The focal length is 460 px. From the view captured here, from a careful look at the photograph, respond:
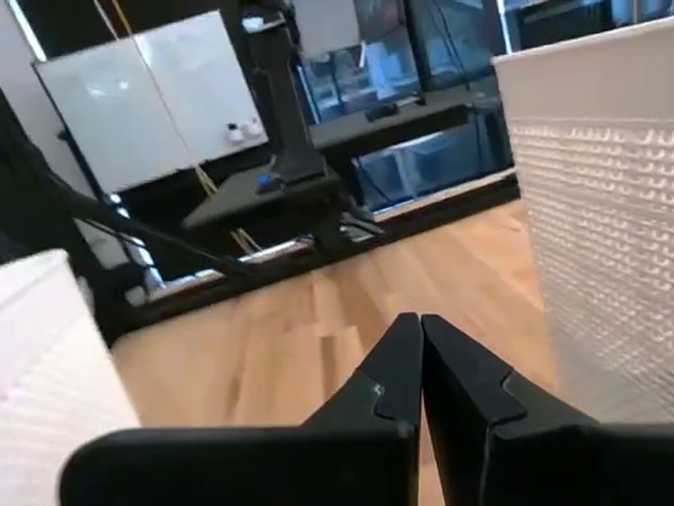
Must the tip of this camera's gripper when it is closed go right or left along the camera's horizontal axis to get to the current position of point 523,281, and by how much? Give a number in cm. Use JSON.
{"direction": "right", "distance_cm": 18.6}

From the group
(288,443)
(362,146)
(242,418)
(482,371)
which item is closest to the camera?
(288,443)

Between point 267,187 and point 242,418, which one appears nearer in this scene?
point 242,418

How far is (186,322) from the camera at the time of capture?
73.4cm

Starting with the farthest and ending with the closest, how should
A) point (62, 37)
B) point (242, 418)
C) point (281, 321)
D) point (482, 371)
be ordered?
point (62, 37) > point (281, 321) > point (242, 418) > point (482, 371)

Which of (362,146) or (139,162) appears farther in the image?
(139,162)

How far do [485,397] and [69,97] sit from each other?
377.7 centimetres

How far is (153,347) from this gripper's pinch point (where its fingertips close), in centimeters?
65.7

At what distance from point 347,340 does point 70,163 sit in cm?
343.7

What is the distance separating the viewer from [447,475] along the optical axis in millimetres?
79

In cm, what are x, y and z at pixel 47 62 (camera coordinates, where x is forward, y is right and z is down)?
(313.3, -187.4, -123.8)

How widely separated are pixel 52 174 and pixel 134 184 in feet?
9.492

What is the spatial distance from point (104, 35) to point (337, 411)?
12.115 feet

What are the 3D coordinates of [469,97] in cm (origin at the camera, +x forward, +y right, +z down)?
(108.9, 32.7, -38.0)

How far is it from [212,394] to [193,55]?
313.7 cm

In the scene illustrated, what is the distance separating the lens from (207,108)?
10.618 ft

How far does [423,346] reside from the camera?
3.29 inches

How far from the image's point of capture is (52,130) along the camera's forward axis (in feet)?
10.699

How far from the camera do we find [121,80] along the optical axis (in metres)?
3.181

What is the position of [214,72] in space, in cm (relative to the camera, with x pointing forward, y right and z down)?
(317.9, -82.4, -122.6)

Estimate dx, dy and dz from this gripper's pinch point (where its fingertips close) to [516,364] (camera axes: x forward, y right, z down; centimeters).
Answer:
(26.3, 13.0, 7.5)

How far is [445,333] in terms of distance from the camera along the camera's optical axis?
3.52 inches

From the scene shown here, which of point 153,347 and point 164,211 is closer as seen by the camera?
point 153,347

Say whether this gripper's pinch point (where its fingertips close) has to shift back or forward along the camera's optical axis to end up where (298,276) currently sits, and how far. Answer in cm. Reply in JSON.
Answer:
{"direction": "forward", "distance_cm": 64.5}

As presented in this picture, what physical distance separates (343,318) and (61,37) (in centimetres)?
344.4

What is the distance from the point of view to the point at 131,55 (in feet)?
10.308

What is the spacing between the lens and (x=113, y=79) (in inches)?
125.25
